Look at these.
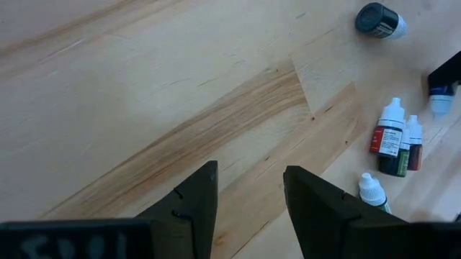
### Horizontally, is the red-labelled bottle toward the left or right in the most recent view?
right

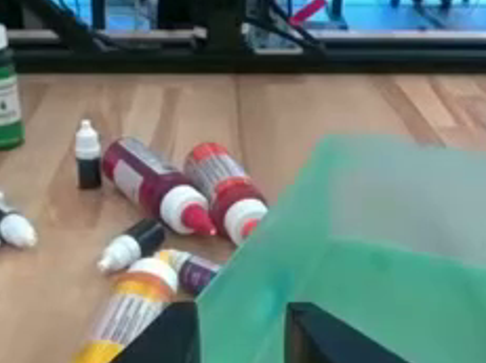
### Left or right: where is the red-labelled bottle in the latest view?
left

